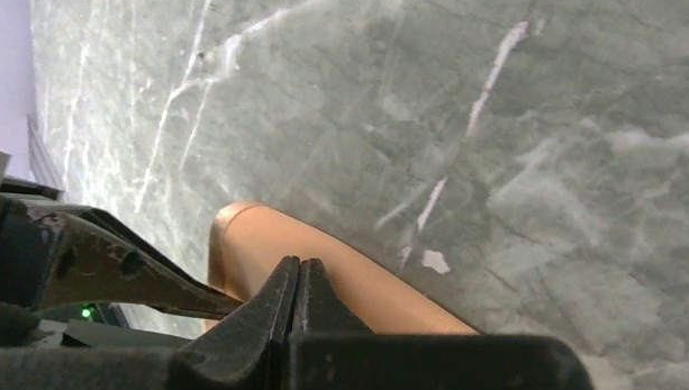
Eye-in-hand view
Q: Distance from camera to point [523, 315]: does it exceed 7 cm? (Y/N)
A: Y
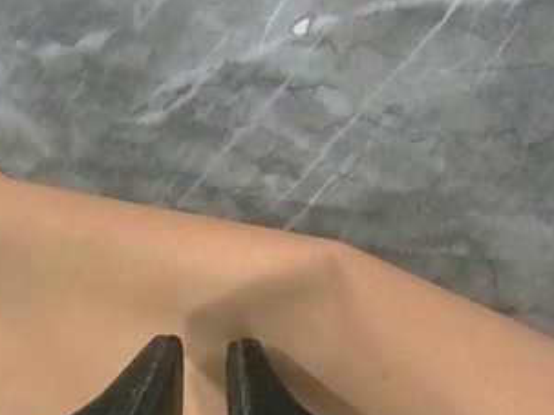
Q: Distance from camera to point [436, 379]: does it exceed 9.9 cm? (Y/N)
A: Y
